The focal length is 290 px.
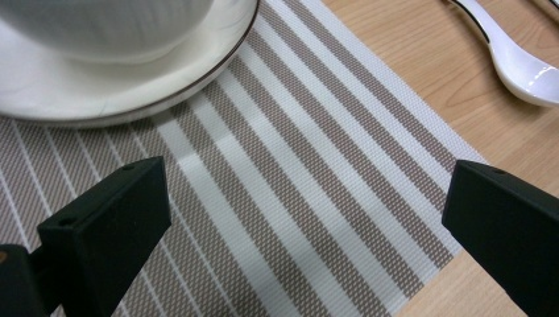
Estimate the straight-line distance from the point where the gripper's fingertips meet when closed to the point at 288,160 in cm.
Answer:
4.7

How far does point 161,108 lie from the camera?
140mm

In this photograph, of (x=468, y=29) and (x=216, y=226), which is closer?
(x=216, y=226)

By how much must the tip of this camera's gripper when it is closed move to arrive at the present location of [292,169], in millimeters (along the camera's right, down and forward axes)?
(-3, 0, 44)

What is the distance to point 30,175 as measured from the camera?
14.3 cm

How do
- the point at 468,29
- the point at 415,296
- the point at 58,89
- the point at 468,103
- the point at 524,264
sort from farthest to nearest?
the point at 468,29 > the point at 468,103 > the point at 58,89 > the point at 415,296 > the point at 524,264

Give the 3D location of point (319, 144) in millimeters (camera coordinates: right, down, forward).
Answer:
(24, -8, 165)

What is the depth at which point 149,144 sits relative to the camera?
0.513 feet

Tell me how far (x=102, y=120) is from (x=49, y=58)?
76 mm

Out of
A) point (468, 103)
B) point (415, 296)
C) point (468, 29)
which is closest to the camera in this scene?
point (415, 296)

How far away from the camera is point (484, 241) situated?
0.247 ft

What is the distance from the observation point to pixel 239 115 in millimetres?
169

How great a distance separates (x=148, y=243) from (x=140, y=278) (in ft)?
0.214

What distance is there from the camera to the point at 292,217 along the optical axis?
145 millimetres

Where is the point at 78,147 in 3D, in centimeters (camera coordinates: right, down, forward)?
(-10.7, -0.6, 15.2)

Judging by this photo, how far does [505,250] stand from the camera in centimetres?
6.9

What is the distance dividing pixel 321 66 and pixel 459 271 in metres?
0.142

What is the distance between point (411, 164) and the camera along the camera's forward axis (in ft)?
0.539

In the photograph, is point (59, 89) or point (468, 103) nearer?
point (59, 89)

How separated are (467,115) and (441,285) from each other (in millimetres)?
109

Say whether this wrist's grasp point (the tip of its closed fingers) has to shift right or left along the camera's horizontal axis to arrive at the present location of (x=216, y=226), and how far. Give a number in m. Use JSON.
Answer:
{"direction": "left", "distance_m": 0.041}

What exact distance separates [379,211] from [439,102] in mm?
91

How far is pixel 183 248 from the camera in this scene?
0.134 meters

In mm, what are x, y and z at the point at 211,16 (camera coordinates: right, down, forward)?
(-43, -92, 185)

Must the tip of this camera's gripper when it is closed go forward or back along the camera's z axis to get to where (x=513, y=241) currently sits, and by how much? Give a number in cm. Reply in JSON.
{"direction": "back", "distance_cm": 4.5}

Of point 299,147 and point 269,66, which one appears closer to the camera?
point 299,147

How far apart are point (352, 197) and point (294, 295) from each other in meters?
0.057
